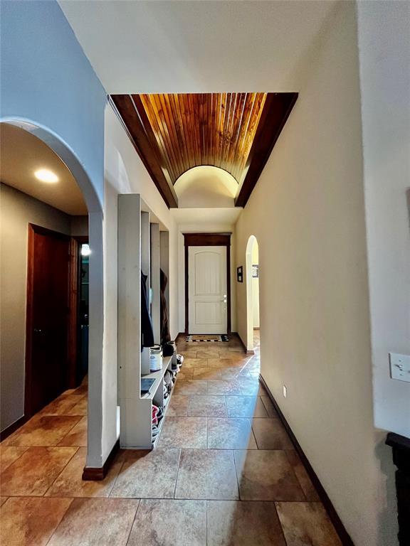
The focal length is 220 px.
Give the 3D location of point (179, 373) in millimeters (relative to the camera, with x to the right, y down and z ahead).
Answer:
(-374, 1491, 3299)

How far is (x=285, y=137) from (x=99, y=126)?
60.3 inches

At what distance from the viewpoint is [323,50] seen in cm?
131

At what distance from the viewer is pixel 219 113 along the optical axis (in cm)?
264

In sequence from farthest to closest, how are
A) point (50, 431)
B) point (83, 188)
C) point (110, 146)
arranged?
point (50, 431) > point (110, 146) > point (83, 188)

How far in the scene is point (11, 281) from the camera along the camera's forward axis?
2.16 meters

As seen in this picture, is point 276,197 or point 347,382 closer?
point 347,382

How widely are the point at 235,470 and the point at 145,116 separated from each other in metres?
2.99

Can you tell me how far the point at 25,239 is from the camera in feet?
7.61

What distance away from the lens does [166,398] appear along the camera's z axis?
252 cm

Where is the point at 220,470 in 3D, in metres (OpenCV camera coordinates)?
(0.11, 1.43, 1.61)

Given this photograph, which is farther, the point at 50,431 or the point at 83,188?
the point at 50,431

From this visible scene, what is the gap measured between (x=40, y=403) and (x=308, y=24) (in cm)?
390

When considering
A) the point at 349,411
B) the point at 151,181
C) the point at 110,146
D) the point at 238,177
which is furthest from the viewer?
the point at 238,177

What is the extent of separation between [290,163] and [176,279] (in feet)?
12.8

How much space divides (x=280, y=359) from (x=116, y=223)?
78.8 inches

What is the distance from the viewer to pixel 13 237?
7.17 feet

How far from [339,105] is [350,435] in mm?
1709

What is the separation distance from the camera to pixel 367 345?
101 centimetres

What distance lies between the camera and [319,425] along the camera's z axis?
1431 mm

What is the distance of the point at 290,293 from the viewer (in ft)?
6.46

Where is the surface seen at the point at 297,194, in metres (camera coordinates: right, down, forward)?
(0.73, -0.62, 1.76)

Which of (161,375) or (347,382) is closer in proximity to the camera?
(347,382)
